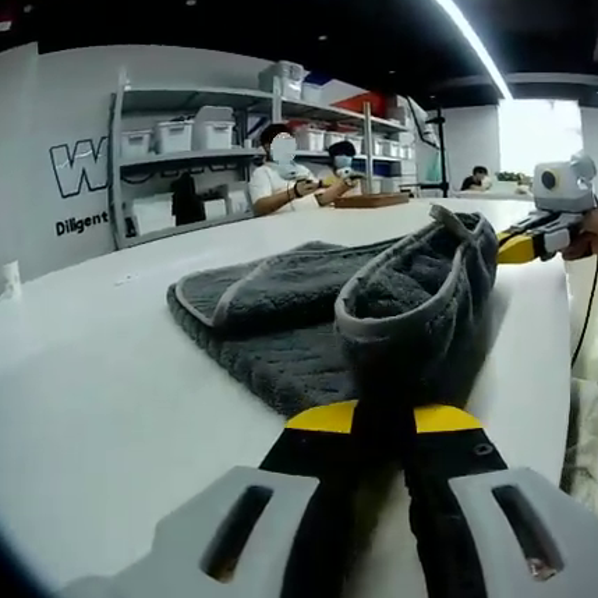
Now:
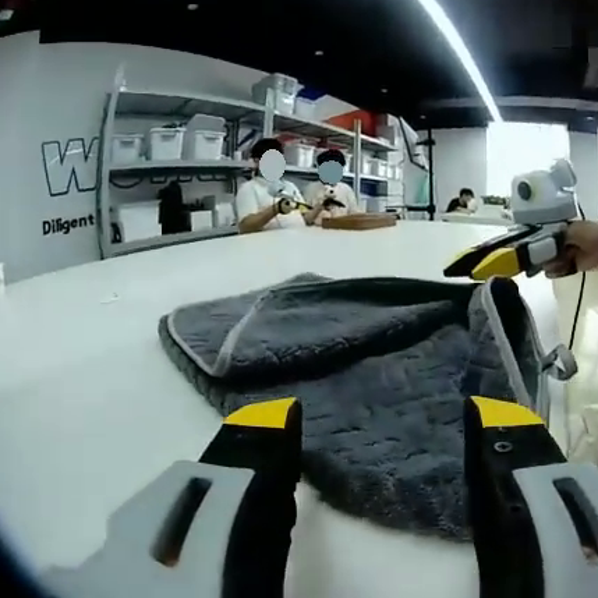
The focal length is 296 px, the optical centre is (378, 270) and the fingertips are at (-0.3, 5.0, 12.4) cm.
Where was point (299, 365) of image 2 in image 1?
[295, 311]
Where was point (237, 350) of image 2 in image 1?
[236, 299]
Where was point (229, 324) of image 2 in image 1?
[233, 281]
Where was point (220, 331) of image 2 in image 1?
[225, 292]
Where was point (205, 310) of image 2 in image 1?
[212, 277]
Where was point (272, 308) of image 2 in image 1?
[277, 269]
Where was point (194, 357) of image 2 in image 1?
[197, 314]
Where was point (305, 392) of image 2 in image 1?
[301, 337]
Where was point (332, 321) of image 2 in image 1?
[333, 273]
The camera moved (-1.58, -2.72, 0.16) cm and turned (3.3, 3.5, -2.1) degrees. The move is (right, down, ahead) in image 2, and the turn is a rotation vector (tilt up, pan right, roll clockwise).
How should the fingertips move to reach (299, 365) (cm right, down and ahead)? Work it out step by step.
Same point in image 1: (295, 311)
Lens distortion: too large to triangulate
Estimated depth: about 19.2 cm
Right of the camera: about -5.5 cm
Down from the camera: about 6.6 cm
Offset = (right, down, depth) - fingertips = (-5.5, 6.6, 19.2) - (-0.3, 5.0, 12.4) = (-5.2, 1.6, 6.8) cm
Between the fingers? no
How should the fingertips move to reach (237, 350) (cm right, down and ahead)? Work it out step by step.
Same point in image 1: (236, 299)
Lens distortion: too large to triangulate
Estimated depth: about 18.2 cm
Right of the camera: about -9.7 cm
Down from the camera: about 5.5 cm
Offset = (right, down, depth) - fingertips = (-9.7, 5.5, 18.2) - (-0.3, 5.0, 12.4) = (-9.4, 0.5, 5.8) cm
Between the fingers? no
